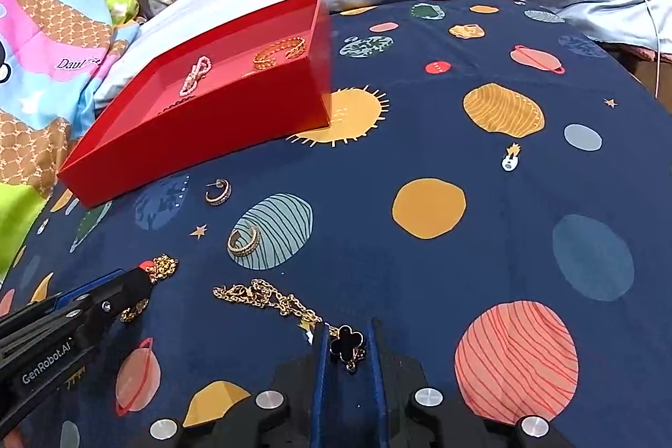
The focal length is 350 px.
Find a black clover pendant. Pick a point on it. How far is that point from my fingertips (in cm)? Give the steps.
Where the fingertips would meet: at (351, 343), depth ≈ 12.9 cm
Black clover pendant: at (345, 345), depth ≈ 12.6 cm
Ahead = object depth - fingertip depth = 12.6 - 12.9 = -0.3 cm
Right of the fingertips ≈ -0.2 cm
Down from the fingertips ≈ -0.1 cm
Total distance = √(ahead² + right² + down²) = √((-0.3)² + (-0.2)² + (-0.1)²) = 0.4 cm
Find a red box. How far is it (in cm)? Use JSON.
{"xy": [138, 140], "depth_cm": 20.2}
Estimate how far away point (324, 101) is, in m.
0.198
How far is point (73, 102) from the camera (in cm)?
38.4
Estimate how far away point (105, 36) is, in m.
0.517
